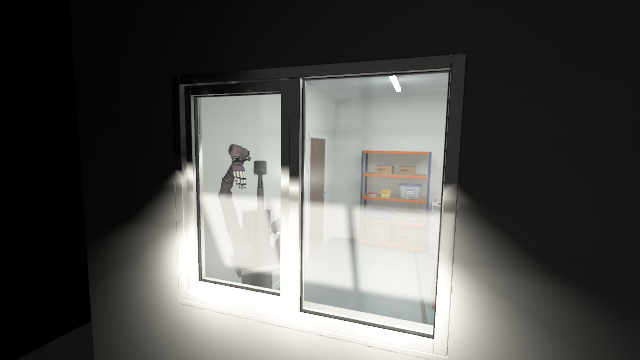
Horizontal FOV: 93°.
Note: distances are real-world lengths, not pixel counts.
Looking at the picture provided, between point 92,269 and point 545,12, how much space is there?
2530 mm

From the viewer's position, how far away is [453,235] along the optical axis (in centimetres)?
117.2

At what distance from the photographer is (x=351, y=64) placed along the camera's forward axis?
1234 millimetres

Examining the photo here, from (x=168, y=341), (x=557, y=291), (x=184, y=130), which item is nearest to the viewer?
(x=557, y=291)

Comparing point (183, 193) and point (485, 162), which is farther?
point (183, 193)

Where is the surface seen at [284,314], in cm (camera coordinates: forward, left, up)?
(144.9, 16.8, -63.5)

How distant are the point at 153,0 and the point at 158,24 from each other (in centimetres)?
11.9

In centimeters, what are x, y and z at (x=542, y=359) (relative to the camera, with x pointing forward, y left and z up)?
(111.5, -80.9, -65.2)

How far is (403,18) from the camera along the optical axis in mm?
1155

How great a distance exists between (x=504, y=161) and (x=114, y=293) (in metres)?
2.136

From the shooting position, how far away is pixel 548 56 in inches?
40.21

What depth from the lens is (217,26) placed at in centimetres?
141.5

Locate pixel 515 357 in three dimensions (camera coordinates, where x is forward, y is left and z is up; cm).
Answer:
(114.4, -72.9, -66.2)

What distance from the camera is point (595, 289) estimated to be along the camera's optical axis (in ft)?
3.420

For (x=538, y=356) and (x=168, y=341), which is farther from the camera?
(x=168, y=341)

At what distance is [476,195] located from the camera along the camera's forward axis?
3.717 feet

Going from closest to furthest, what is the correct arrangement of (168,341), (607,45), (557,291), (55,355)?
(607,45) < (557,291) < (168,341) < (55,355)

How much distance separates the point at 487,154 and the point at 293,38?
2.954ft

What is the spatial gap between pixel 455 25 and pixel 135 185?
1.704 metres

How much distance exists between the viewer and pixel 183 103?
5.080 feet

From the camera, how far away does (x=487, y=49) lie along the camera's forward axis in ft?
3.531

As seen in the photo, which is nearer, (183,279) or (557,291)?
(557,291)

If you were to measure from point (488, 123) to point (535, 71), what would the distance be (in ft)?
0.708
